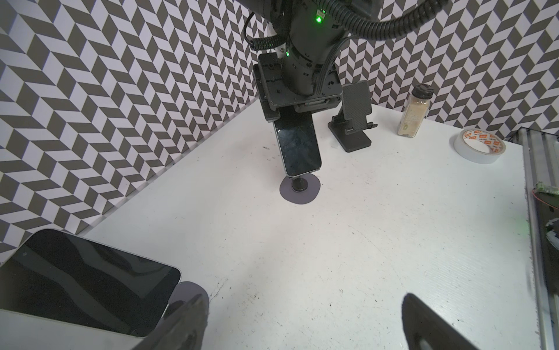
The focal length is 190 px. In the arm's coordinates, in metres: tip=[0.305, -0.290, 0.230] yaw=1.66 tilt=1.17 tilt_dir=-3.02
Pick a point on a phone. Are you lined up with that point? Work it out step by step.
Phone: at (70, 280)
Going straight down, the gripper lands at: (312, 345)
Gap right in the picture ≈ -0.243 m
Gap up in the picture ≈ 0.046 m
Picture right, in the arm's axes = (cos(yaw), sin(yaw)) = (cos(1.66), sin(1.66)) = (-0.089, 0.996)
Picture up, in the arm's axes = (-sin(yaw), cos(yaw)) = (-0.996, -0.089)
Move = gap right × picture right + gap up × picture up = -0.243 × (-0.089, 0.996) + 0.046 × (-0.996, -0.089) = (-0.024, -0.246) m
New position = tip + move = (0.305, -0.290) + (-0.024, -0.246) = (0.281, -0.536) m
Distance to move = √((-0.024)² + (-0.246)²) = 0.247 m
Lined up (within 0.02 m)? 0.247 ≥ 0.02, so no
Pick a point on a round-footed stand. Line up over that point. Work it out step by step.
Round-footed stand: at (300, 188)
Going straight down, the gripper lands at: (312, 345)
Gap right in the picture ≈ -0.012 m
Gap up in the picture ≈ 0.241 m
Picture right, in the arm's axes = (cos(yaw), sin(yaw)) = (cos(1.66), sin(1.66)) = (-0.089, 0.996)
Picture up, in the arm's axes = (-sin(yaw), cos(yaw)) = (-0.996, -0.089)
Move = gap right × picture right + gap up × picture up = -0.012 × (-0.089, 0.996) + 0.241 × (-0.996, -0.089) = (-0.239, -0.033) m
New position = tip + move = (0.305, -0.290) + (-0.239, -0.033) = (0.066, -0.323) m
Distance to move = √((-0.239)² + (-0.033)²) = 0.241 m
Lined up to begin with (within 0.02 m)? 0.241 ≥ 0.02, so no
